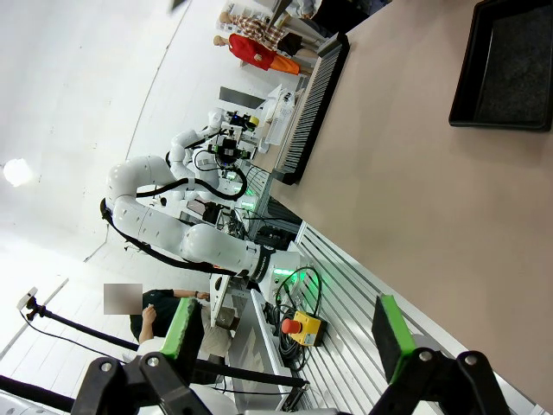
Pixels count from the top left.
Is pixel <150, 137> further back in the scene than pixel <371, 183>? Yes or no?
Yes.
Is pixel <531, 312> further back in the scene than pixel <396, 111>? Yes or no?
No.
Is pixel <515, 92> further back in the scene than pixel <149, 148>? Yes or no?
No.
